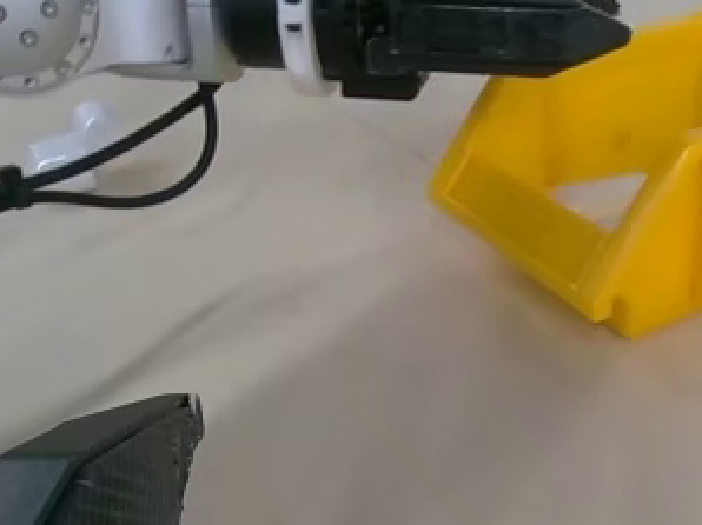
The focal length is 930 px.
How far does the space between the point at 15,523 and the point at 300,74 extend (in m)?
0.30

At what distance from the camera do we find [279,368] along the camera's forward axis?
1.267 ft

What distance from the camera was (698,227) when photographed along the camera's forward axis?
13.32 inches

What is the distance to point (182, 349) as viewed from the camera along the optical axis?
40.5cm

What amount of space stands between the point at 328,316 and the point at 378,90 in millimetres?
107

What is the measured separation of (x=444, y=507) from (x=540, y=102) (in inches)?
7.46

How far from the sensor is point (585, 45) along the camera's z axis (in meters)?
0.33

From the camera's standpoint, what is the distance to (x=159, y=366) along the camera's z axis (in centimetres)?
39.5

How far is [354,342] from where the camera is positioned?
398 mm

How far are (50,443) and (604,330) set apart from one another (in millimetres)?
322

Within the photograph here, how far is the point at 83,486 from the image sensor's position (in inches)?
2.90

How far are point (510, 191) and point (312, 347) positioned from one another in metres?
0.11

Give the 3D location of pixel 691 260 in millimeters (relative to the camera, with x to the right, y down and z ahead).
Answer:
(131, -1, 346)

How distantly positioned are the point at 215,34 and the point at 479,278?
158mm

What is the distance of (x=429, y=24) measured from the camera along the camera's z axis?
0.33 meters

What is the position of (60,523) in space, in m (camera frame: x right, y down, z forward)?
(-0.021, 0.019, 0.069)

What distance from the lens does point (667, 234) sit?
0.34m

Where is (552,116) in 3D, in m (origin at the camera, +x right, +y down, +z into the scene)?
(0.089, -0.064, 0.410)
